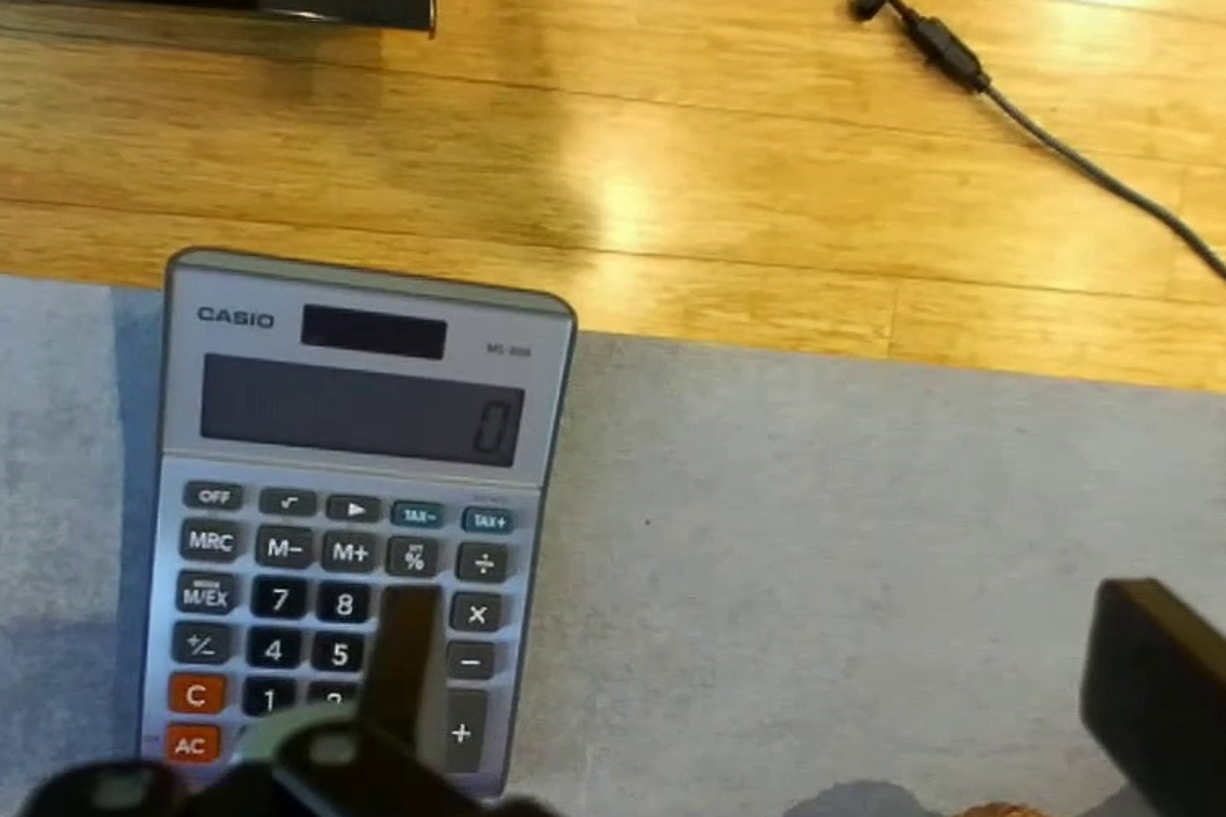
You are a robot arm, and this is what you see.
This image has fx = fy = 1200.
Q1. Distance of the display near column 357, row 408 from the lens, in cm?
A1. Approximately 31.0 centimeters

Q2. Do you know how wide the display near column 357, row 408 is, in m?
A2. Approximately 0.022 meters

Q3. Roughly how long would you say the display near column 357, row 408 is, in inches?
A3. Approximately 3.2 inches

